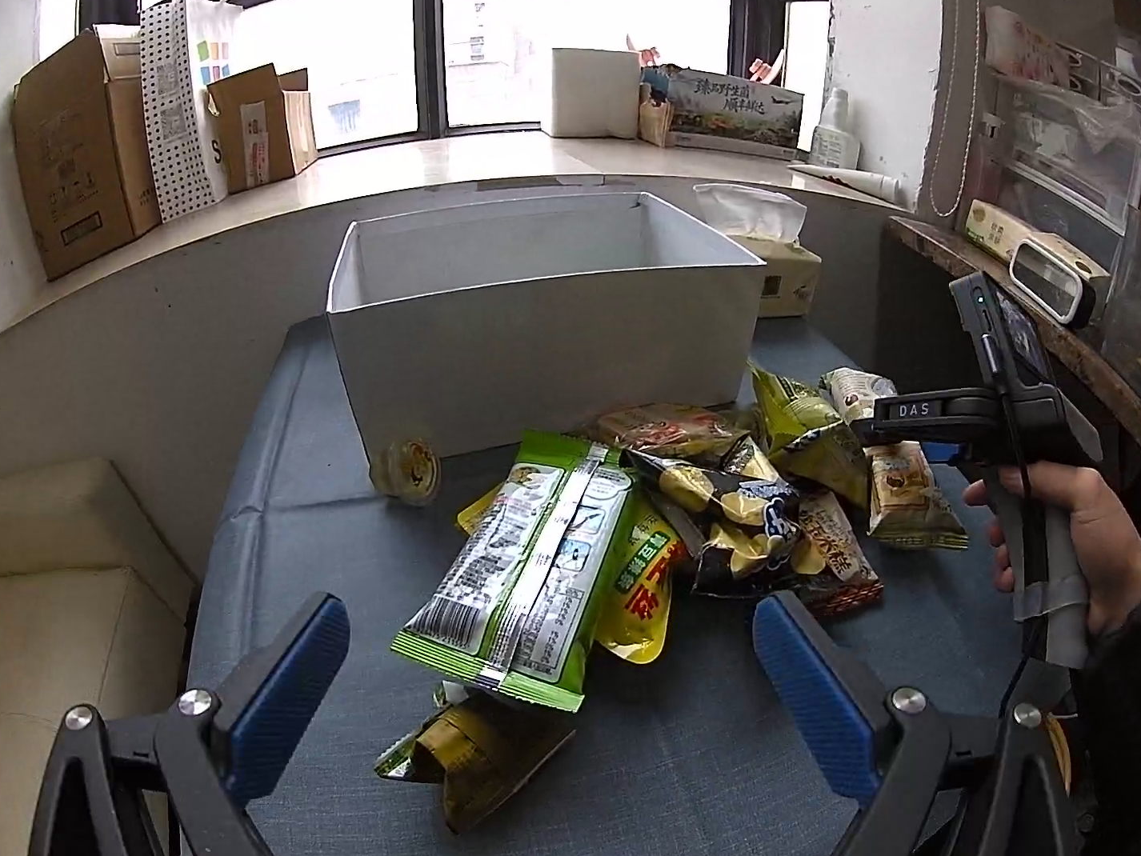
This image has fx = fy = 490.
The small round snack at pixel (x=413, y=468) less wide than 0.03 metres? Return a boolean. False
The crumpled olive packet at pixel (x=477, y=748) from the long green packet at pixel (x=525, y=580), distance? Approx. 7.4 centimetres
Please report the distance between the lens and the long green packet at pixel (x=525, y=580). Approx. 20.3 centimetres
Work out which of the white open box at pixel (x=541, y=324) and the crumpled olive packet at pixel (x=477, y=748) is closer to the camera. The crumpled olive packet
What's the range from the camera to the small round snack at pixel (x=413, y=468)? Approx. 29.0 centimetres
